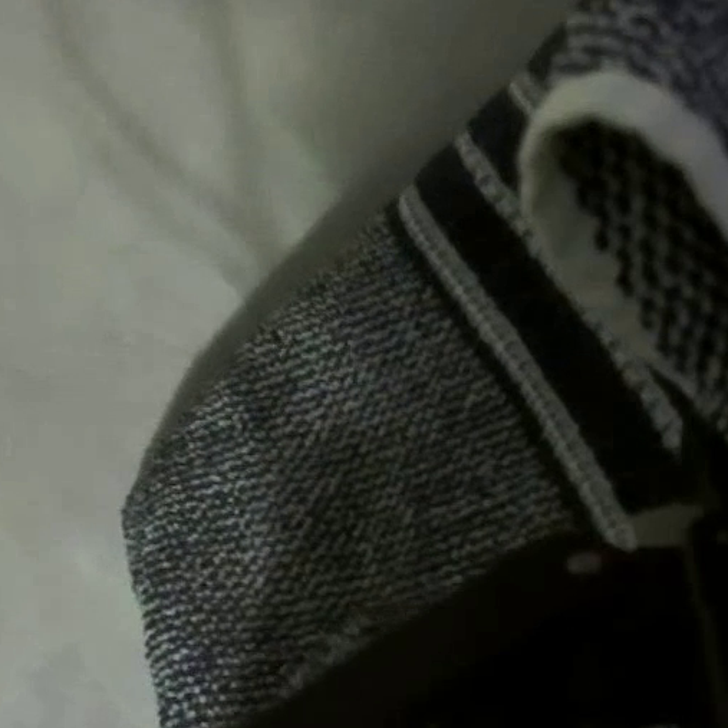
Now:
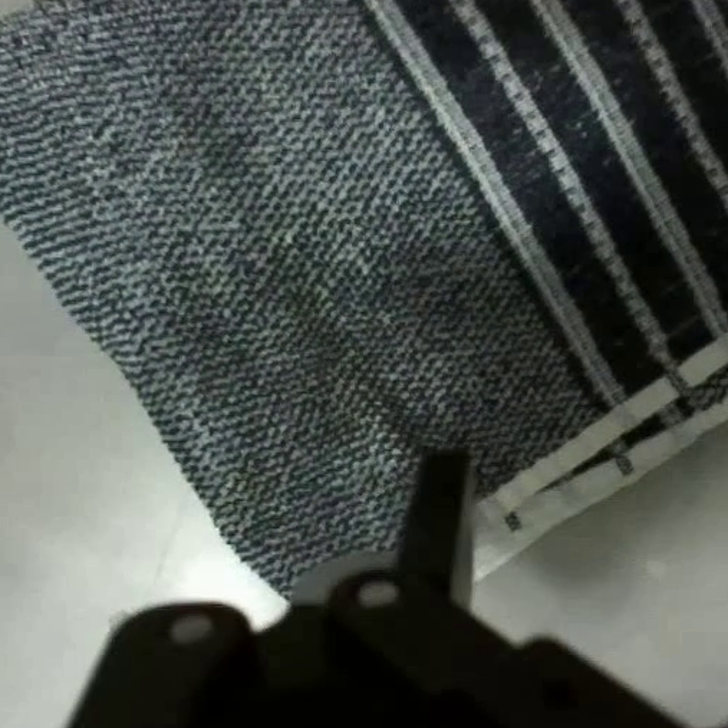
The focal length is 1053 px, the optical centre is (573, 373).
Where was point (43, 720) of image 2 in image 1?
out of view
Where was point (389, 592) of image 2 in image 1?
on the gripper
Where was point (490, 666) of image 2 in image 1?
on the gripper
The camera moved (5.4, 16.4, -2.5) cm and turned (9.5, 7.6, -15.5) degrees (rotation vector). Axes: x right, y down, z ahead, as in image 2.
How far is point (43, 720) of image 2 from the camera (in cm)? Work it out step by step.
Match in image 1: out of view, so can't triangulate
Depth ≈ 32.2 cm
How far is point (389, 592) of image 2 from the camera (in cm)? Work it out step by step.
Match in image 1: it moves with the camera, so can't triangulate
Depth ≈ 11.5 cm
